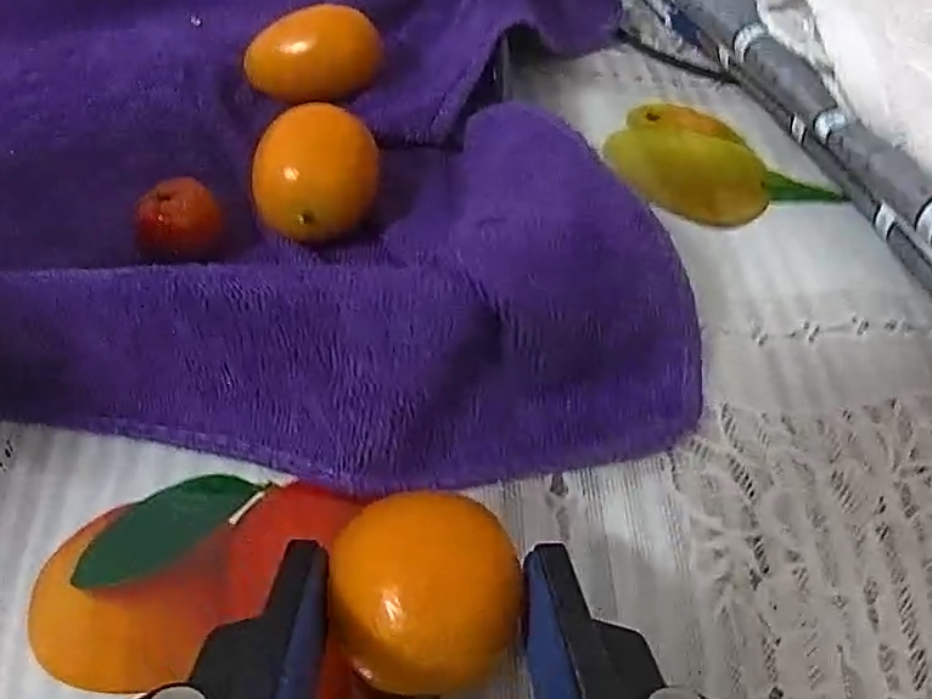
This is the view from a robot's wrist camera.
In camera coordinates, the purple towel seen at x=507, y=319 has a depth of 5.1 inches.
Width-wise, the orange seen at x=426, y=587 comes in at 1.1 inches.
